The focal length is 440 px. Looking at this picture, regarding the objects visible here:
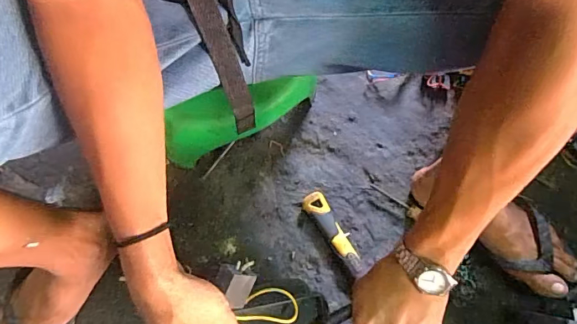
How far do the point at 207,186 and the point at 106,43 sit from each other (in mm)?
361

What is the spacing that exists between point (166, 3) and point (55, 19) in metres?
0.098

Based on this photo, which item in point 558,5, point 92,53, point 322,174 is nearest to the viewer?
point 558,5

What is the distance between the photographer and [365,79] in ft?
2.414

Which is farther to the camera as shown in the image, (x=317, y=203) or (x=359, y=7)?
(x=317, y=203)

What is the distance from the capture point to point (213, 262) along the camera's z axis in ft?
2.081

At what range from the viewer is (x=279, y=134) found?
2.343 ft

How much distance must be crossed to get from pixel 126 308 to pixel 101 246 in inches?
4.39

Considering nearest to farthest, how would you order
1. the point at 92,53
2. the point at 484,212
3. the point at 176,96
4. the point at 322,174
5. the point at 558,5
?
1. the point at 558,5
2. the point at 92,53
3. the point at 484,212
4. the point at 176,96
5. the point at 322,174

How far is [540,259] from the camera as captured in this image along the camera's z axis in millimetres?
596

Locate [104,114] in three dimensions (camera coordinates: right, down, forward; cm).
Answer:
(-13.9, -3.6, 33.4)

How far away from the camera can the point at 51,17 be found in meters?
0.314

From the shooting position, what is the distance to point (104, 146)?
337 millimetres

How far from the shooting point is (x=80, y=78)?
1.072ft

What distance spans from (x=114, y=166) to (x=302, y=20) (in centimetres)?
20.2

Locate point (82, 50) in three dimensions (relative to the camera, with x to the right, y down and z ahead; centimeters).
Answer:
(-15.0, -8.1, 32.2)

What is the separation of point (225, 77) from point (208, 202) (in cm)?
28.2

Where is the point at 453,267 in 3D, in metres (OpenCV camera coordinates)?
(0.156, 0.100, 0.418)

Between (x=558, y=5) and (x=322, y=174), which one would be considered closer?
(x=558, y=5)

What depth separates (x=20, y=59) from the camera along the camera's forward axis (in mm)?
333

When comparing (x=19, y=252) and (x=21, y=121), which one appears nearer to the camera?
(x=21, y=121)

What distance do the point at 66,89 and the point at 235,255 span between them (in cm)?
37.5

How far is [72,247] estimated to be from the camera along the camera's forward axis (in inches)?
20.29
